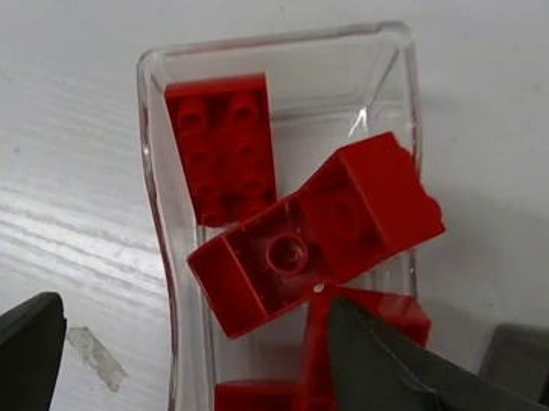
Find the left/right offset of the red lego at pixel x=221, y=116 relative to the tips of the gripper.
For the red lego at pixel x=221, y=116: 0.7 cm right.
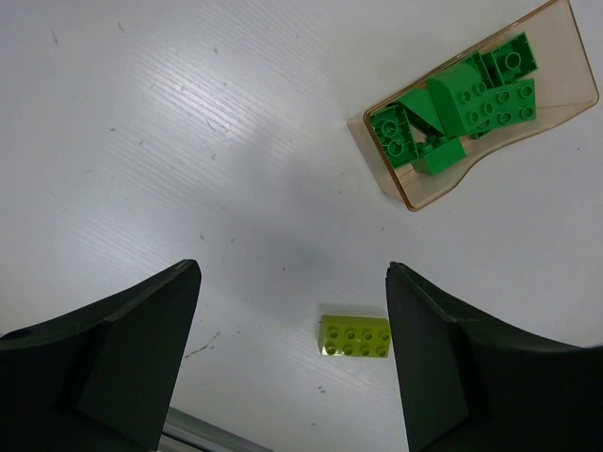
Find the left/right offset of the smaller lime brick at pixel x=346, y=336 relative to the tips of the gripper.
For the smaller lime brick at pixel x=346, y=336: 4.5 cm right.
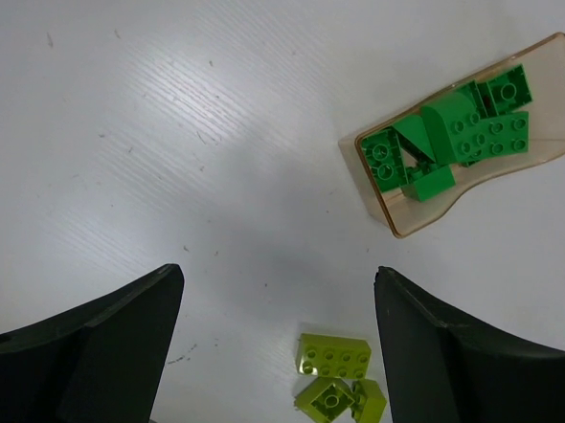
Find the left/right offset of the smaller lime brick at pixel x=324, y=401 relative to the tips of the gripper.
For the smaller lime brick at pixel x=324, y=401: 4.0 cm right.
